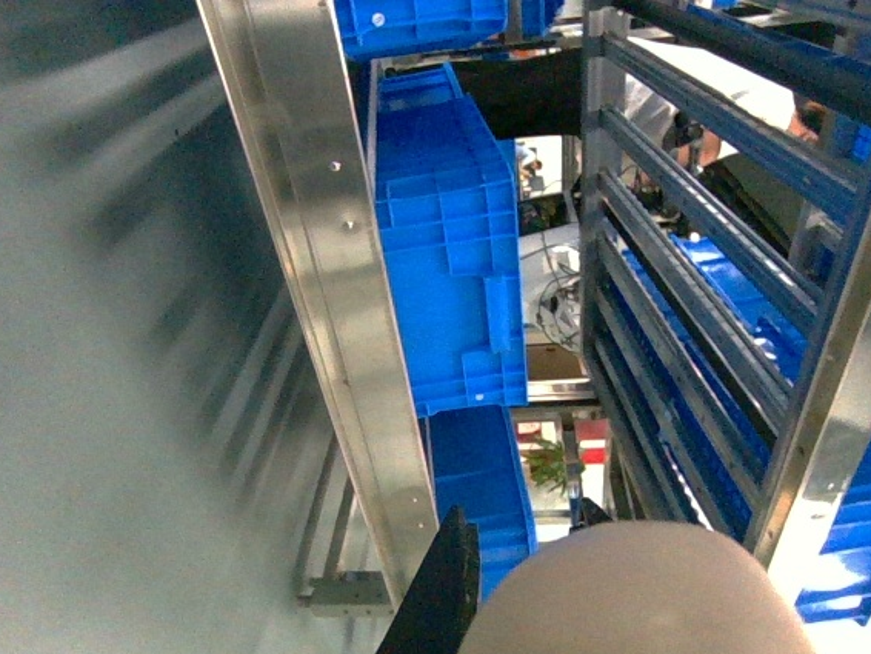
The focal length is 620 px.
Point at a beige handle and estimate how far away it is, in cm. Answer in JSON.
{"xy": [647, 637], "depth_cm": 7.3}
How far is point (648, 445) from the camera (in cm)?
147.6
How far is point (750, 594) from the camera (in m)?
0.078
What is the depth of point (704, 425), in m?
1.152
